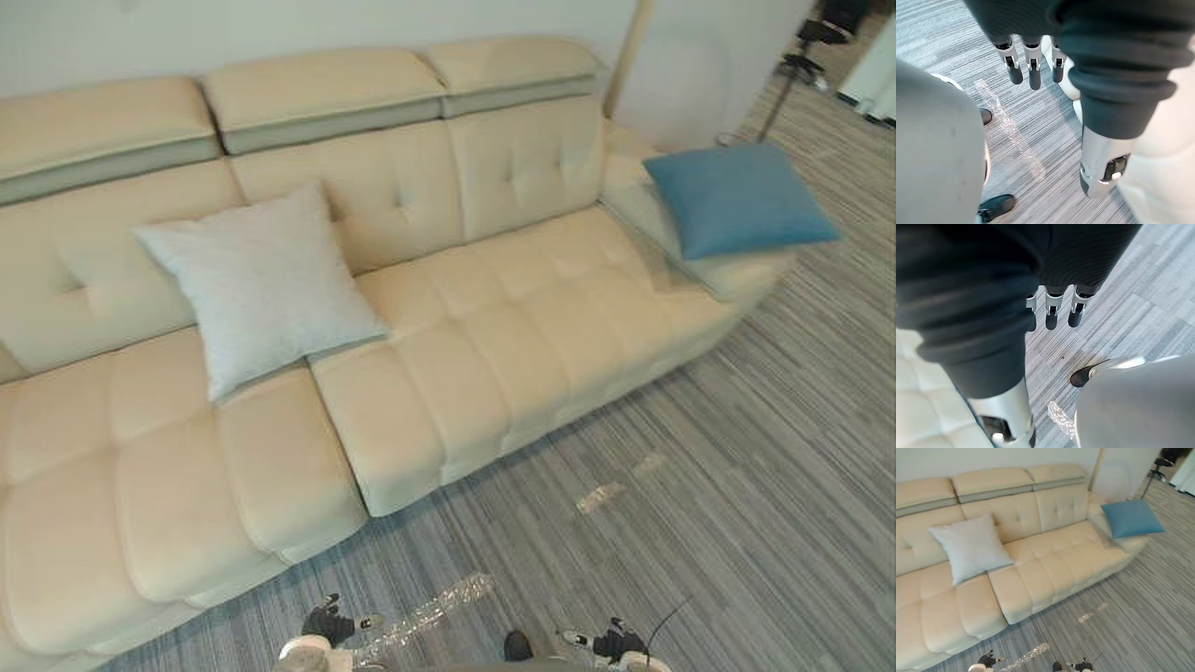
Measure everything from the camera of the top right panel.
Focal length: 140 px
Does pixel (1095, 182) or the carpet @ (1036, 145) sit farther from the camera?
It's the carpet @ (1036, 145).
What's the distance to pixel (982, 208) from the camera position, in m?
About 0.506 m from the camera.
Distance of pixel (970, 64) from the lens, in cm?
Looks like 53.4 cm.
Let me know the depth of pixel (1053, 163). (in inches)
Looks like 23.9 in.
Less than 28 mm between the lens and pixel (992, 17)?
No.
